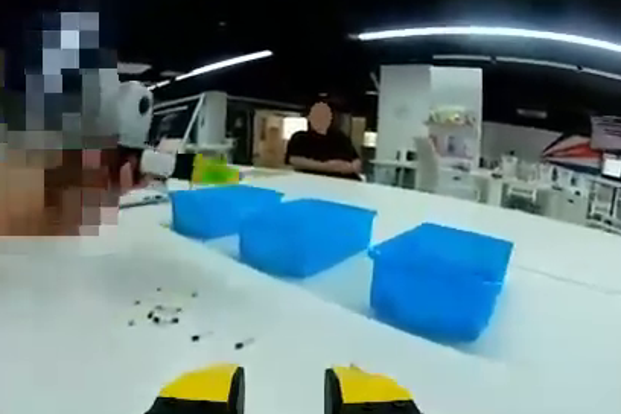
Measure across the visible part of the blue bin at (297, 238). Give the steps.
Actual span ≈ 17.3 cm
Edges: (239, 238), (369, 238)
Span in the image = 369 - 239 = 130 px
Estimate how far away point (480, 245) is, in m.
0.337
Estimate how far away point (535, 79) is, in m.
3.510
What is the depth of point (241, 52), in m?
4.432
